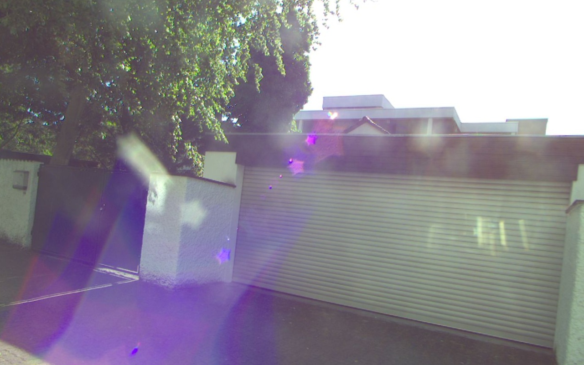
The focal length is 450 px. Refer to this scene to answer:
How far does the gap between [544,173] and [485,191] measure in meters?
0.80

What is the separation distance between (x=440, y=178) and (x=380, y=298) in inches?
81.3

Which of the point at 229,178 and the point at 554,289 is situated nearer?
the point at 554,289

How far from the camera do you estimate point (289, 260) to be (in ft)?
26.9

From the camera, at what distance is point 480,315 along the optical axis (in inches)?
268

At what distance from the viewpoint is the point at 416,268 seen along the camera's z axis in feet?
23.8

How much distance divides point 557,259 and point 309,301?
3.71m

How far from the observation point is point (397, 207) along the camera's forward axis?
751 centimetres

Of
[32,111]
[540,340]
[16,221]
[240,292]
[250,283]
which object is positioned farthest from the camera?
[32,111]

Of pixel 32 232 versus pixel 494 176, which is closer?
pixel 494 176

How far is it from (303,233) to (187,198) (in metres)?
2.22

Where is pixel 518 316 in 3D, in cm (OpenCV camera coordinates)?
(319, 184, 663)

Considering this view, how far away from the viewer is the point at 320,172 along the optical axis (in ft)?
26.8

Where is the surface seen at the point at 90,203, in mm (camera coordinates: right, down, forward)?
(-3851, 370, 8234)

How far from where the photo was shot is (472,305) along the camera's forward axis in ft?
22.5

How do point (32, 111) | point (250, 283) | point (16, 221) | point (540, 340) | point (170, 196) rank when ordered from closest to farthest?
point (540, 340), point (170, 196), point (250, 283), point (16, 221), point (32, 111)

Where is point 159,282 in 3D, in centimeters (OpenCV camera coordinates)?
(-220, 159, 719)

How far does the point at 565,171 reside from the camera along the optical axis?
20.7 ft

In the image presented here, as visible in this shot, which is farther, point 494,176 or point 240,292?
point 240,292

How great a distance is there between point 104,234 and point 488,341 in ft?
21.3

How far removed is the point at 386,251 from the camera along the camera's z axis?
749 cm

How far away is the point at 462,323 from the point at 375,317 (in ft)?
4.14

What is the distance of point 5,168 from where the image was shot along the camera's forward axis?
30.8 ft
